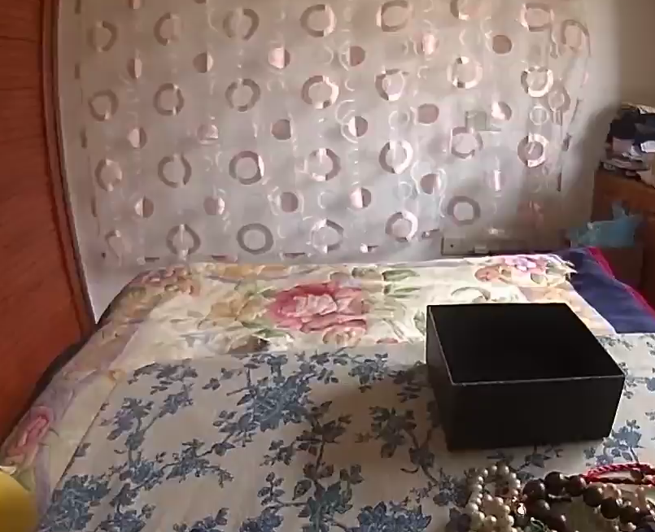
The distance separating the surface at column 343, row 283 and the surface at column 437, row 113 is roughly 3.6 ft.
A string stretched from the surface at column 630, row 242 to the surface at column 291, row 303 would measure 4.6 ft.
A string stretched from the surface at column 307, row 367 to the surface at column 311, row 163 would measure 5.9 ft.
